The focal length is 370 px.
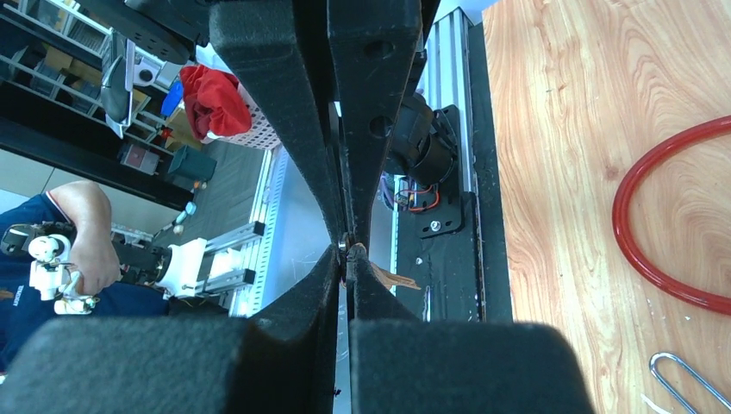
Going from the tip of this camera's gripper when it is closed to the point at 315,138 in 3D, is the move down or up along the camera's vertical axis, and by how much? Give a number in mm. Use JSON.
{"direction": "up", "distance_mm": 42}

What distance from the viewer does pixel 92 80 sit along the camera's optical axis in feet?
13.313

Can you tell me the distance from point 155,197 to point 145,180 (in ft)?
0.708

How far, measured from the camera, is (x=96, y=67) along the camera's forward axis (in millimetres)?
3820

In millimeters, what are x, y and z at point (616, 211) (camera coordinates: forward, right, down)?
(341, 236, 6)

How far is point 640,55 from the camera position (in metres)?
0.387

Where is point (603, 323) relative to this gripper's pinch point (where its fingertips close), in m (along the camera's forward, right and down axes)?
(0.176, 0.220, 0.085)

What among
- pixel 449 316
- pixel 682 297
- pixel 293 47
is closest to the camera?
pixel 293 47

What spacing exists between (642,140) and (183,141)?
463.4 centimetres

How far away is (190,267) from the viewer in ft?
3.168

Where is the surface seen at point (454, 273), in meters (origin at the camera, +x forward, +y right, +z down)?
(0.450, 0.112, 0.084)

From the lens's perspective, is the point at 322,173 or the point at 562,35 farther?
the point at 562,35

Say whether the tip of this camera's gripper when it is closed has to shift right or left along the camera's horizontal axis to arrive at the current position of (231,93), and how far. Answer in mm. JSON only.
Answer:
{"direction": "left", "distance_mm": 240}

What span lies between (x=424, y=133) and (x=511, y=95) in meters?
0.150

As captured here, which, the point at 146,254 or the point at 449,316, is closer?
the point at 449,316

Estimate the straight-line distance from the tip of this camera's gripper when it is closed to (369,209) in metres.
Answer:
0.020

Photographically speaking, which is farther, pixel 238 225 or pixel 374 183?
pixel 238 225

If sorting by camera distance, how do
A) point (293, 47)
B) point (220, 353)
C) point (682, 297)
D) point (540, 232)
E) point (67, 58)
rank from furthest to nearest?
1. point (67, 58)
2. point (540, 232)
3. point (682, 297)
4. point (293, 47)
5. point (220, 353)

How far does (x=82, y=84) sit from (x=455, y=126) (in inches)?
195.88

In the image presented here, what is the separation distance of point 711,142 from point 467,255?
9.68 inches

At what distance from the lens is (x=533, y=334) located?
0.033 m

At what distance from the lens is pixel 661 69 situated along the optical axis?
0.368 meters

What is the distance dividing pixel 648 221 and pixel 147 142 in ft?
15.995

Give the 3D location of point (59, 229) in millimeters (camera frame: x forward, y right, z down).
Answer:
(811, -668, 55)

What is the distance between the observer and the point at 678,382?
10.95 inches

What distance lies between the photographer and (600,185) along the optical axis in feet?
1.210

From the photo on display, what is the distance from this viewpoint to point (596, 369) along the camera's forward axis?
1.036ft
